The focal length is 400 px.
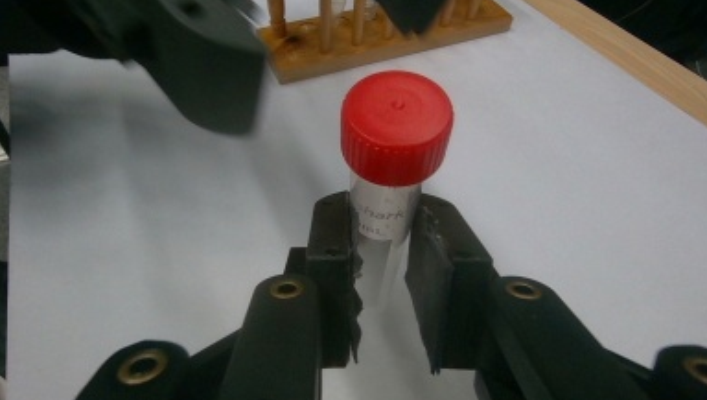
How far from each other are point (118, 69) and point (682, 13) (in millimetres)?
1585

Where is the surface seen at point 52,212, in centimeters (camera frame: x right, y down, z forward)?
(-19.6, 0.8, 25.3)

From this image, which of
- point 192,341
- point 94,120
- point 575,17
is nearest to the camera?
point 192,341

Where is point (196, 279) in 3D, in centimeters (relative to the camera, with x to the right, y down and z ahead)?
(-9.2, 4.6, 22.9)

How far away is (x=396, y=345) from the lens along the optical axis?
0.212 m

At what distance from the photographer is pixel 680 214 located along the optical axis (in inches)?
10.80

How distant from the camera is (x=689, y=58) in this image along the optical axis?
1.398m

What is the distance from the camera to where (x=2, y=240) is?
3.167 ft

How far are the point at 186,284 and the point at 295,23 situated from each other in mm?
262

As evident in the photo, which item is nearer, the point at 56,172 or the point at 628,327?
the point at 628,327

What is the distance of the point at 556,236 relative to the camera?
25.9 centimetres

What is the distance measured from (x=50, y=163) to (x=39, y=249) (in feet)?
0.245

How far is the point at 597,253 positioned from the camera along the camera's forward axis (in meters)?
0.253

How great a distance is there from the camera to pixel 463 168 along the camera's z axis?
0.956 feet

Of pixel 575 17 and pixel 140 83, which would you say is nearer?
pixel 140 83

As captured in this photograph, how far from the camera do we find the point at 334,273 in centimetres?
7.4

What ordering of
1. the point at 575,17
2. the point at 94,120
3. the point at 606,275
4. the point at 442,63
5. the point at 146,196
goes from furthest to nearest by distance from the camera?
the point at 575,17 > the point at 442,63 > the point at 94,120 > the point at 146,196 > the point at 606,275

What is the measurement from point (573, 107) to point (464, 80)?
0.092 m

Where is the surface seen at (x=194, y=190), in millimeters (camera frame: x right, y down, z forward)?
(-108, -6, 268)

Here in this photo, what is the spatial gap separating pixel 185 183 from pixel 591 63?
0.373m

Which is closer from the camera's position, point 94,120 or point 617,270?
point 617,270

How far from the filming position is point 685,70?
1.352 ft

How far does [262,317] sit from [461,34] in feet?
1.261
